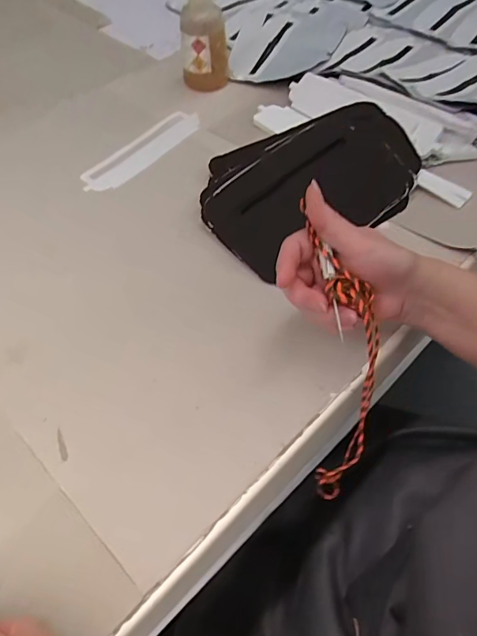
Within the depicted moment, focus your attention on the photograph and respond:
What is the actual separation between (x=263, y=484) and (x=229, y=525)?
3.8cm

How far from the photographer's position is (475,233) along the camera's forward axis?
0.481 metres

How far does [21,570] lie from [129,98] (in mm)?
604

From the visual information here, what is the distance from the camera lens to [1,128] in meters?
0.603

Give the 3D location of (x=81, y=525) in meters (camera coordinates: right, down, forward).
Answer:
(-0.112, 0.149, 0.334)

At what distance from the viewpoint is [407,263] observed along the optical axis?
0.353 metres

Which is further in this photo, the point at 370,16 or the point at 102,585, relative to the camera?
the point at 370,16

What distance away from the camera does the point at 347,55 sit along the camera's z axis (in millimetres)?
694

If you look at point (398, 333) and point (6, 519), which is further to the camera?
point (398, 333)

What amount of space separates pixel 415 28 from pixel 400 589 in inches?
32.24

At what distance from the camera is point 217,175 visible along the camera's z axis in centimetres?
52.6

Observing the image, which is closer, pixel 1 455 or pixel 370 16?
pixel 1 455

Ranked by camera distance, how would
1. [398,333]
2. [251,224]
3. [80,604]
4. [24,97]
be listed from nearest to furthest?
[80,604] → [398,333] → [251,224] → [24,97]

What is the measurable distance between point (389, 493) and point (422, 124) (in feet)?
1.396

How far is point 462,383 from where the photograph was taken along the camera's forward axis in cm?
57.2

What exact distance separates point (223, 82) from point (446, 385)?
0.506 m

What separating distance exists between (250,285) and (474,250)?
0.743 feet

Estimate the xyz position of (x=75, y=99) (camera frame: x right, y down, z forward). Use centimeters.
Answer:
(-23.2, -31.1, 66.3)

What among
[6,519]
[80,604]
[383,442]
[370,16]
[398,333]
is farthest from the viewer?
[370,16]

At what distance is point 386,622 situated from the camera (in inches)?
14.86

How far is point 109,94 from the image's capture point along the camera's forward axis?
0.678 metres

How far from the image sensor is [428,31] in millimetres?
768

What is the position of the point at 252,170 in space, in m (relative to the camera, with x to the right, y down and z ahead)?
(0.015, -0.161, 0.507)
